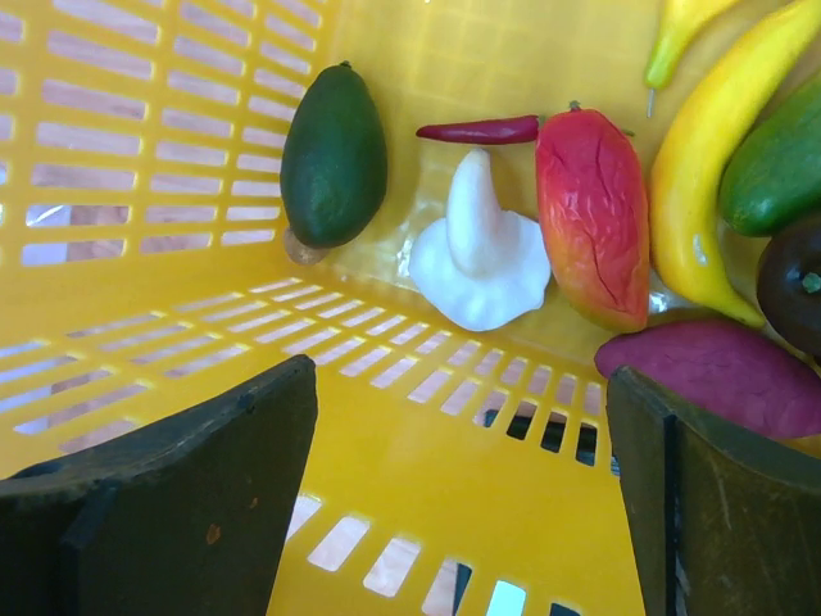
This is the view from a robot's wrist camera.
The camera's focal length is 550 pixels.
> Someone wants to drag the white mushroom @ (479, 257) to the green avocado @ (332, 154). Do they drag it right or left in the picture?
left
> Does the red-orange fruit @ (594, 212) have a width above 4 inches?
no
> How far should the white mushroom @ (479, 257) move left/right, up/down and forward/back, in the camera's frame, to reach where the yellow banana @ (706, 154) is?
3.9 inches to the right / 1.7 inches up / 0.9 inches back
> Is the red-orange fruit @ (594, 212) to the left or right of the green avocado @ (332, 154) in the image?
right
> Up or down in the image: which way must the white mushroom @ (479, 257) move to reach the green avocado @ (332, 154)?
up
